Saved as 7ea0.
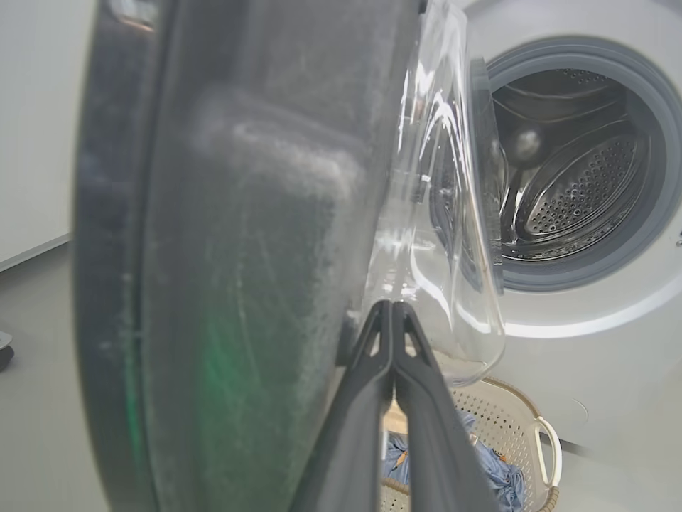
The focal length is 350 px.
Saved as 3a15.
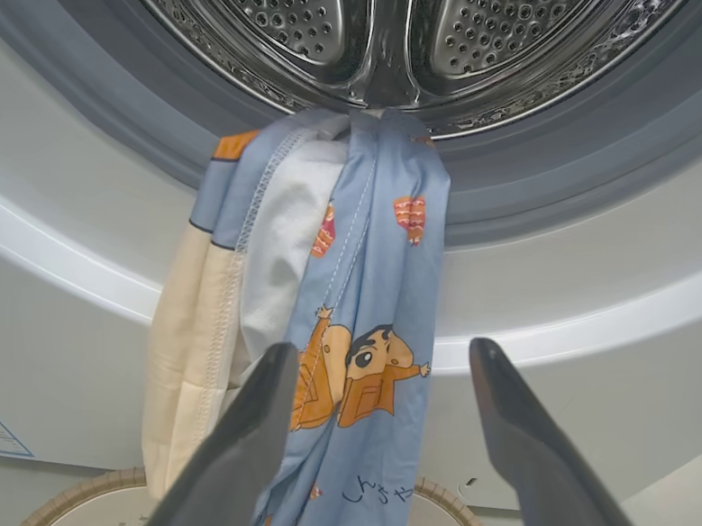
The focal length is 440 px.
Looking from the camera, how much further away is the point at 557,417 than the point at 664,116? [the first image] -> around 22.2 centimeters
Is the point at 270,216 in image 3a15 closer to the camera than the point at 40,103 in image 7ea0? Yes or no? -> yes
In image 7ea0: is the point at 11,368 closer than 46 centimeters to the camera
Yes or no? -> no
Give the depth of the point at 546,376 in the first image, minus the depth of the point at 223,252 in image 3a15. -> 32.3 centimeters
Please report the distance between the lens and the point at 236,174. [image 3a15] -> around 16.7 centimeters
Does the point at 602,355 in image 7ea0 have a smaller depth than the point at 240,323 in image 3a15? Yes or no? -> no
